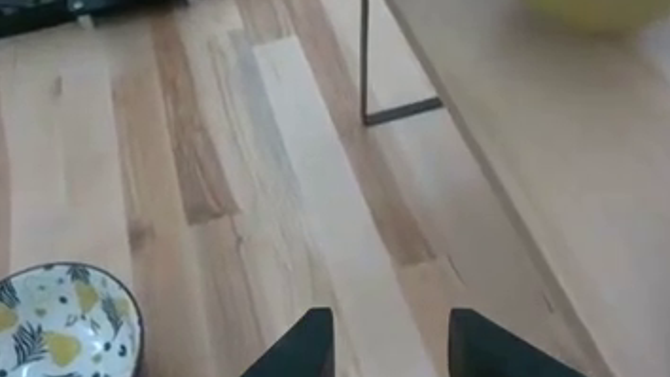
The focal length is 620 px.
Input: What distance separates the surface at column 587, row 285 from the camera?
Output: Approx. 24.5 centimetres.
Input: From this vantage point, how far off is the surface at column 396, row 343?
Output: Approx. 39.0 centimetres.
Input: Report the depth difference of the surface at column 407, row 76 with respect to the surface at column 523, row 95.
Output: Approx. 23.4 centimetres.
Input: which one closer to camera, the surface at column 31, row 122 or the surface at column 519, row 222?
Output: The surface at column 519, row 222.
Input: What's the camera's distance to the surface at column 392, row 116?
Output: Approx. 51.7 centimetres.
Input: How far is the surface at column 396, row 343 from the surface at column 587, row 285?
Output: Approx. 17.0 centimetres.
